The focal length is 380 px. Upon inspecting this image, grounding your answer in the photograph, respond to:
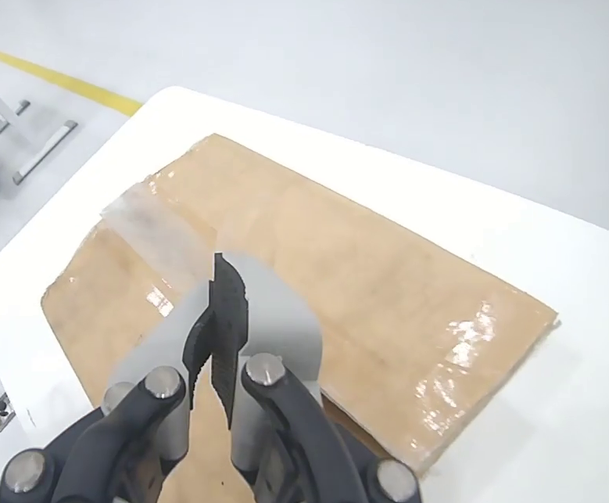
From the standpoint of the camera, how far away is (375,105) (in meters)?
1.470

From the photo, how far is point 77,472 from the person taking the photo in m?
0.057

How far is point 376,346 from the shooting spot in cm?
22.7

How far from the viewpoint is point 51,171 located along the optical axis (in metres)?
1.744

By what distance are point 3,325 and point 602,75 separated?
5.714 ft

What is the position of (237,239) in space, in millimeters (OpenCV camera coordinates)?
(-53, -10, 292)

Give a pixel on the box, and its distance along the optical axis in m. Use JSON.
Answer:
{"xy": [342, 275], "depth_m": 0.259}

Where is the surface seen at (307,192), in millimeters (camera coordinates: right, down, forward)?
(1, -47, 306)

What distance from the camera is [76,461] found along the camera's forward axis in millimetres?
58

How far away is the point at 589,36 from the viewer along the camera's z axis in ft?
4.626

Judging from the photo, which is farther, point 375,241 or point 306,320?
point 375,241

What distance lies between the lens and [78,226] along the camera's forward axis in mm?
605

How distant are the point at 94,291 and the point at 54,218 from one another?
452 mm

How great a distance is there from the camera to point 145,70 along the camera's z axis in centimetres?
200.4

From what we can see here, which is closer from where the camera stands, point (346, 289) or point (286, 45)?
point (346, 289)

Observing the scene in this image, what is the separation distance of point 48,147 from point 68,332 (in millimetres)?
2049

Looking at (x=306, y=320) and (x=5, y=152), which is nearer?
(x=306, y=320)

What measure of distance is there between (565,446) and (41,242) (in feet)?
2.493
